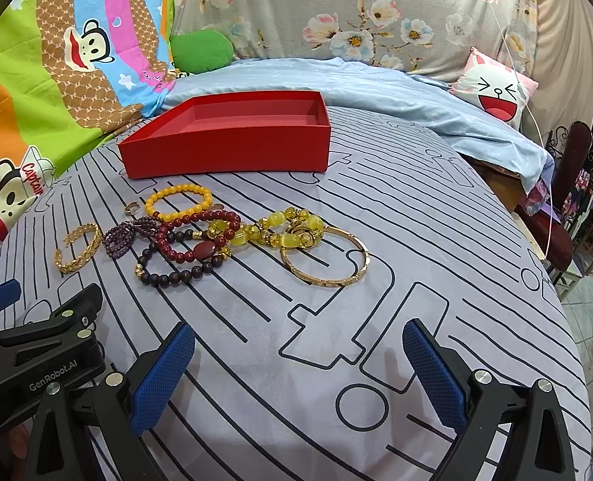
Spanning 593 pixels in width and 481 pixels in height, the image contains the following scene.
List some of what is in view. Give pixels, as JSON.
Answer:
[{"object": "dark bead bracelets", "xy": [191, 247]}, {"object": "plain gold bangle", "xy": [325, 260]}]

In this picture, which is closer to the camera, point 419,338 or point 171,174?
point 419,338

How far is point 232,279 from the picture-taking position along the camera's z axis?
16.0 cm

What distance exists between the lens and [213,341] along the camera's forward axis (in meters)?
0.127

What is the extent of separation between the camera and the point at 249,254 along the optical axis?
0.176m

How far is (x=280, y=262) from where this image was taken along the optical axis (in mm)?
172

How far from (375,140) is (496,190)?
0.510 metres

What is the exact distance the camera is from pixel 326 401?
0.341 ft

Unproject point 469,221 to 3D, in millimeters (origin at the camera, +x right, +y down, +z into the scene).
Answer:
(168, -20, 209)

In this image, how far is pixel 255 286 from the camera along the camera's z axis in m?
0.156

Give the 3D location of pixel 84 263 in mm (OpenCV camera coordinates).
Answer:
(-182, 17, 164)

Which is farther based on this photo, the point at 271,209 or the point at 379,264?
the point at 271,209

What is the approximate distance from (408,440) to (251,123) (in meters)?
0.445

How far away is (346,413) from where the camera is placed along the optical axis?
9.9 centimetres

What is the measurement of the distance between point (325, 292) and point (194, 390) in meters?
0.094

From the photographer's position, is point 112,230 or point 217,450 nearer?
point 217,450

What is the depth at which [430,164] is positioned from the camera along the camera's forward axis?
29.6cm

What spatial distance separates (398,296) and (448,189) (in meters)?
0.174
